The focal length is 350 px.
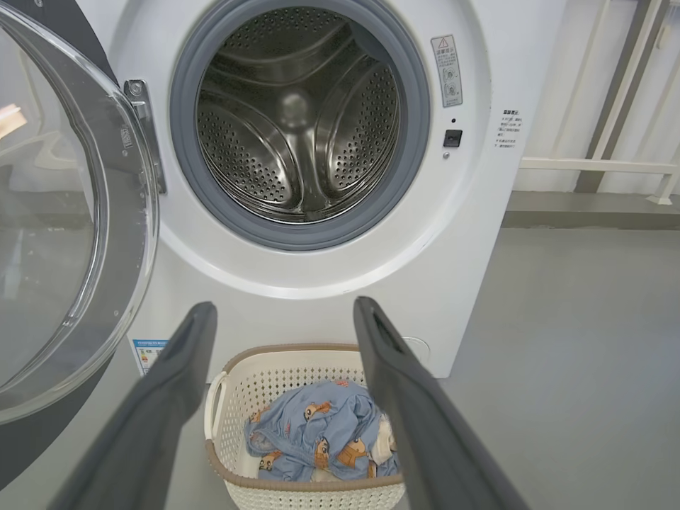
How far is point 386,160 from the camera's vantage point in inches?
19.81

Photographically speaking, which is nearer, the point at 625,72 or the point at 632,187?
the point at 625,72

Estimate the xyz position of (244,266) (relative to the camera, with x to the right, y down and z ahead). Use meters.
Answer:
(-0.144, 0.019, 0.517)

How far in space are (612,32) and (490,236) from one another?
1.224 meters

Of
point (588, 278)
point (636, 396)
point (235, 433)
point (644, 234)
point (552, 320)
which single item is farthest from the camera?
point (644, 234)

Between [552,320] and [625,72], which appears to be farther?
[625,72]

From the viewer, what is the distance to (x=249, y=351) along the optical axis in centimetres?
53.8

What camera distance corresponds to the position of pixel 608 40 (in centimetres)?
124.4

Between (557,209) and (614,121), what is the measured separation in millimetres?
366

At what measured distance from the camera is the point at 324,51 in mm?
620

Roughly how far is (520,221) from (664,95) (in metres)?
0.651

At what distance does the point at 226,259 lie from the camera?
506 millimetres

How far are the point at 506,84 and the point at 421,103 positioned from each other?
9.7 cm

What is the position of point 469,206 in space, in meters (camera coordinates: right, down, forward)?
(0.174, -0.066, 0.503)

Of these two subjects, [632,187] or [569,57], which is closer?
[569,57]

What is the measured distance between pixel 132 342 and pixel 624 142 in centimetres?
178.2

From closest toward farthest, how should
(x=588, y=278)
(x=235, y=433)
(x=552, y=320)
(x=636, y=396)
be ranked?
1. (x=235, y=433)
2. (x=636, y=396)
3. (x=552, y=320)
4. (x=588, y=278)

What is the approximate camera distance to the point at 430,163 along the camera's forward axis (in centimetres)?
48.2

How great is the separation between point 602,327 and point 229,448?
0.876m

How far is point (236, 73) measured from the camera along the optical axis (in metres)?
0.615

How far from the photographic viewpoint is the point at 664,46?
1.256 m

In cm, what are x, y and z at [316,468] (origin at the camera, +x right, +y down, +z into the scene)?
(-3.3, 29.0, 47.8)

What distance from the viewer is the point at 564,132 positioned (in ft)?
4.574
